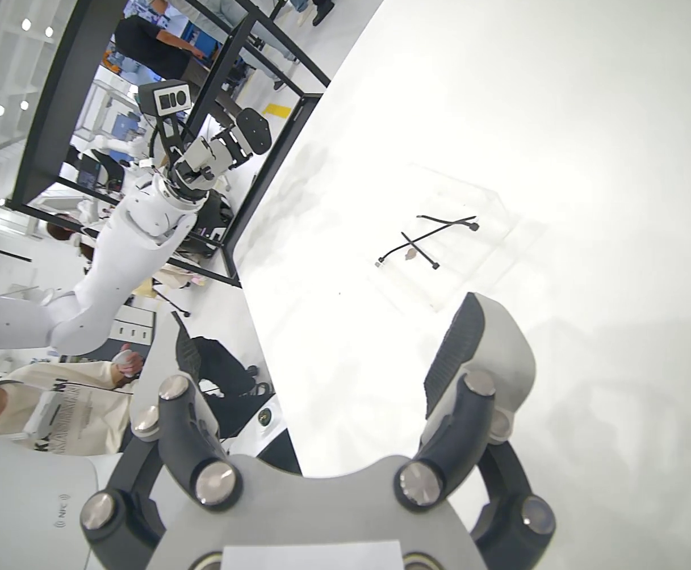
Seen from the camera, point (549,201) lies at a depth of 0.192 meters.
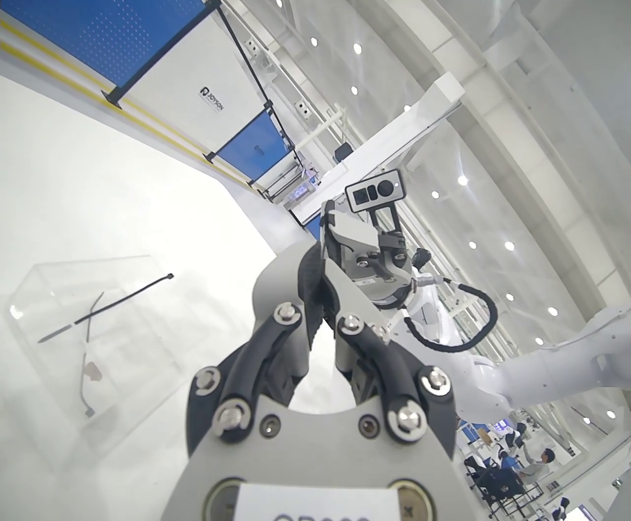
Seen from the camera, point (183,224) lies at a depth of 0.378 meters.
